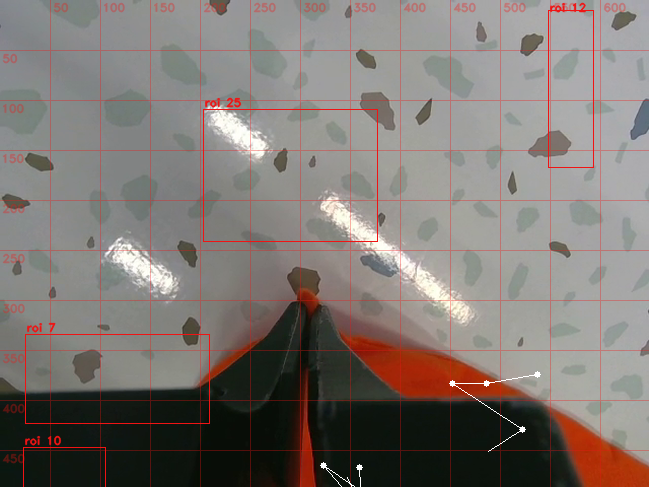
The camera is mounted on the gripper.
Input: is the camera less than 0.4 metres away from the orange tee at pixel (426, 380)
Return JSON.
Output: {"answer": true}
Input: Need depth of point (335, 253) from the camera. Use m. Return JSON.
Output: {"answer_m": 0.19}
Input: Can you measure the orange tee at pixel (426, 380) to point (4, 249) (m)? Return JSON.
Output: {"answer_m": 0.20}
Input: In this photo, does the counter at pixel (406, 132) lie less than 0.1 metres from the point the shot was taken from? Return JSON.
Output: {"answer": false}
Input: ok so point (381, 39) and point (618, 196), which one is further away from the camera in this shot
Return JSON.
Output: {"answer": "point (618, 196)"}
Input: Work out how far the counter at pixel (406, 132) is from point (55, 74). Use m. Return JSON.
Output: {"answer_m": 0.15}
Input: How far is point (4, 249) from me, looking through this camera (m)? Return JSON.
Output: {"answer_m": 0.17}
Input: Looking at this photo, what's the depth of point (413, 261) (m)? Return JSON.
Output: {"answer_m": 0.20}
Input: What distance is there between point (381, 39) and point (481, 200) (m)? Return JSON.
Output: {"answer_m": 0.09}
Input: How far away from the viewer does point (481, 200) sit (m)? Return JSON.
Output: {"answer_m": 0.20}
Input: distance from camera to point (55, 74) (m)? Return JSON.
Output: {"answer_m": 0.16}
